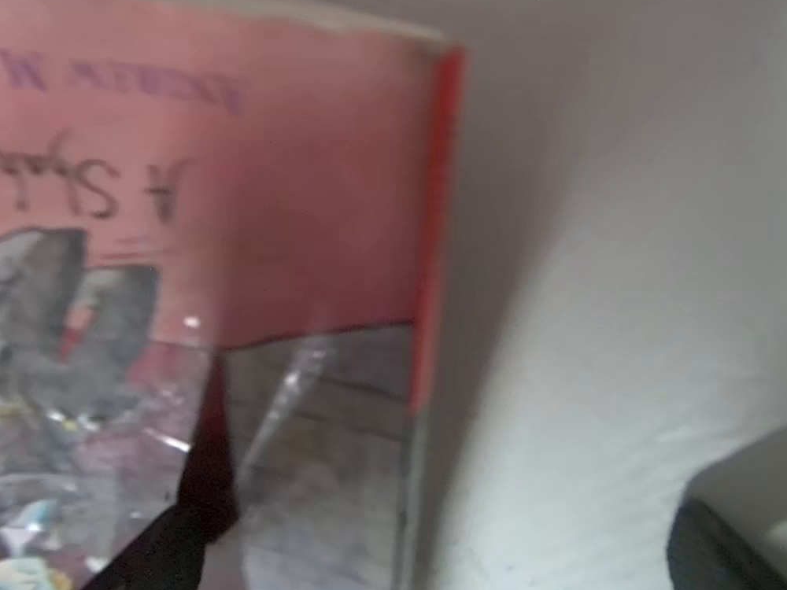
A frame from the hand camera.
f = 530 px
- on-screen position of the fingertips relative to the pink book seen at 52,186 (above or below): below
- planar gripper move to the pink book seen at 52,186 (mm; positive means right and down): (-57, -58)
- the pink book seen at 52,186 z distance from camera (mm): 78
